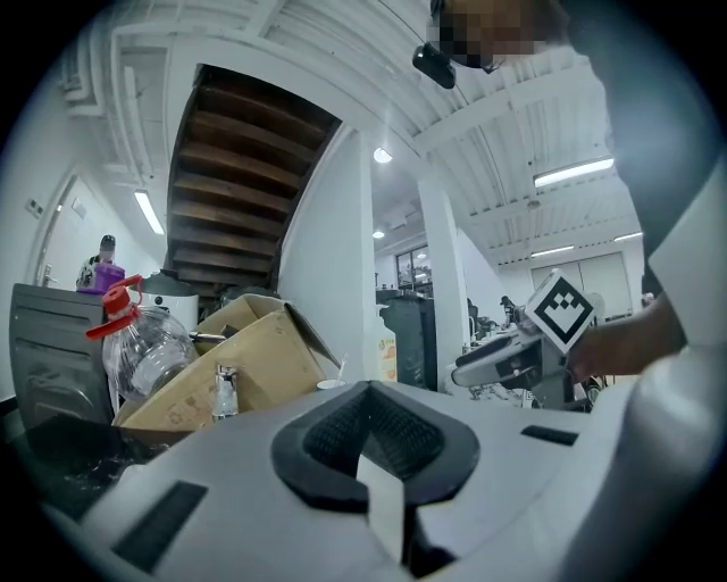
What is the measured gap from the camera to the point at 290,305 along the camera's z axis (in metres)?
0.370

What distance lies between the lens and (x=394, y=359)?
51.8 centimetres

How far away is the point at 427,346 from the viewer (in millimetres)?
1488

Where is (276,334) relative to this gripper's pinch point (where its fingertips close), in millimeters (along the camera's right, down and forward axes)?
(-210, 41, 244)

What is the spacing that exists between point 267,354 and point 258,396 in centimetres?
10.6

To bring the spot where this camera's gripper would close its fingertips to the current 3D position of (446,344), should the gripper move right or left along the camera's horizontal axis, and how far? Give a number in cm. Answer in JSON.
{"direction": "right", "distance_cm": 67.4}

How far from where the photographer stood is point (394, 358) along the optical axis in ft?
1.703

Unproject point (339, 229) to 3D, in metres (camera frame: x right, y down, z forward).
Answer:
(-0.190, -0.444, 1.144)

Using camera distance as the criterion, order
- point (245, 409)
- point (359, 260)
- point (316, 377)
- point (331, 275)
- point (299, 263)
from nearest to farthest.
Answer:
1. point (245, 409)
2. point (316, 377)
3. point (359, 260)
4. point (331, 275)
5. point (299, 263)

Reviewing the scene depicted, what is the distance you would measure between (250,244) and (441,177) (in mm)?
2281

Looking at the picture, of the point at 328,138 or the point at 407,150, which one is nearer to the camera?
the point at 328,138

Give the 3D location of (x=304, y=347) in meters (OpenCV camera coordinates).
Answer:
(-0.152, 0.135, 0.399)

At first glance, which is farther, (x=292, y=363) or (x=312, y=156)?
(x=312, y=156)

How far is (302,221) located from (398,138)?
1270 mm

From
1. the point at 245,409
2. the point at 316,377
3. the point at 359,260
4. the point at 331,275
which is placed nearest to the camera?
the point at 245,409

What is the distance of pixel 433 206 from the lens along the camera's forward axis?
1.532 metres

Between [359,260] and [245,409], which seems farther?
[359,260]

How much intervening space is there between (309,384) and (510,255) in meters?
5.671

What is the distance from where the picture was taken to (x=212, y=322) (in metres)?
0.615

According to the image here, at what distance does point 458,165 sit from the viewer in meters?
1.638

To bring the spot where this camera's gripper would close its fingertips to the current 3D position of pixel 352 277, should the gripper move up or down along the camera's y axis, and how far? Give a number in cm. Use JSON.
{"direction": "up", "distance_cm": 13.7}

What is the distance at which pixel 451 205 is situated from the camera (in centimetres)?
209.1

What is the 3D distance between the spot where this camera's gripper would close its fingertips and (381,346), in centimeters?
40.2

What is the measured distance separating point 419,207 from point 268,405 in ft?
18.980

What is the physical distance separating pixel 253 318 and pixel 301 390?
55.0 cm

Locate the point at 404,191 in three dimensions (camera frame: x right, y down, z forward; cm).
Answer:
(108.0, -284.2, 434.1)

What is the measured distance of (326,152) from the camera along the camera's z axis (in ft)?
4.854
